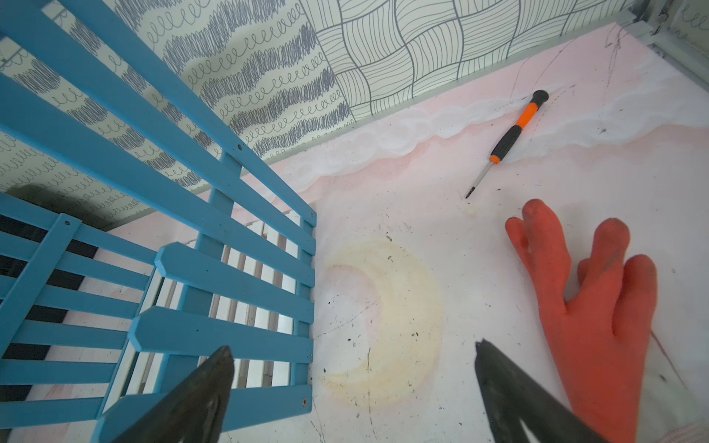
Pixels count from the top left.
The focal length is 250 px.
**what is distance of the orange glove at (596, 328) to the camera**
Approx. 16.3 cm.

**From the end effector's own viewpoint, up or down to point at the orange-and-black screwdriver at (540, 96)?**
Up.

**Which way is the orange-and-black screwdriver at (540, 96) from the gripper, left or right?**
Right.

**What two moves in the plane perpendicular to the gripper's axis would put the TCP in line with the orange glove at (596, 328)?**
Right: 16.0 cm / down: 4.6 cm.

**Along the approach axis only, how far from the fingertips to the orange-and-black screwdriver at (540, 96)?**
Approx. 24.0 cm.

